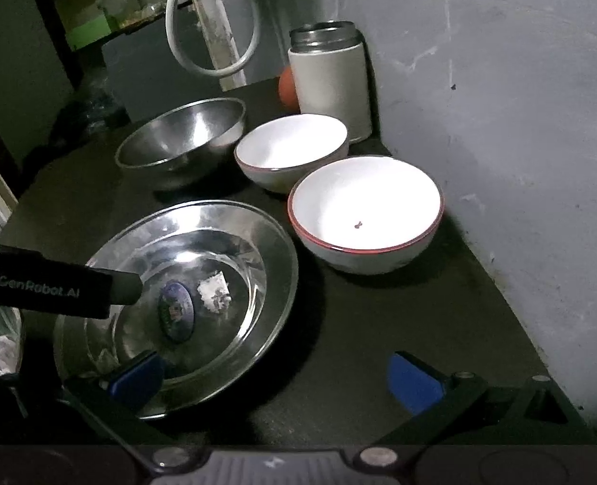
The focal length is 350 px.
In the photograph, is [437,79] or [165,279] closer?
[437,79]

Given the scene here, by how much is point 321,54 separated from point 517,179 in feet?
0.625

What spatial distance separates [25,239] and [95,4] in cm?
183.5

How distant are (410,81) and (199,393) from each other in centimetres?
23.6

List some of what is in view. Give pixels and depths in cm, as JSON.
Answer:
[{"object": "white flask", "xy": [331, 80], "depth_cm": 28.2}, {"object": "wide steel plate", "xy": [223, 342], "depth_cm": 18.9}, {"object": "grey wall", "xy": [534, 128], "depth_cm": 12.5}, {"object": "steel bowl", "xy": [180, 138], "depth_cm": 34.0}]

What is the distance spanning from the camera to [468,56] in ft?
0.497

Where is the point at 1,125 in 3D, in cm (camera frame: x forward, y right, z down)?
(117.6, -138.1, -59.0)

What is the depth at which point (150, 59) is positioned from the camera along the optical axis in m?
0.942

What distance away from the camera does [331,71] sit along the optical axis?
0.904ft

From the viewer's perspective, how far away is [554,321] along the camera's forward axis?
0.457ft

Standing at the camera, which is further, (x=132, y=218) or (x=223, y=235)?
(x=132, y=218)

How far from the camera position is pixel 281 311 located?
0.172 meters

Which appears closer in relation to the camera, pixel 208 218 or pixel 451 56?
pixel 451 56

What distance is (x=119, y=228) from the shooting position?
296 mm

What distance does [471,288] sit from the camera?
18.6cm

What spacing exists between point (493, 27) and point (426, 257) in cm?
13.8

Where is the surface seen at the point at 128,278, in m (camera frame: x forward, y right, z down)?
(0.166, -0.086, 0.018)

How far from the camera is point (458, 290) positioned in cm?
18.7
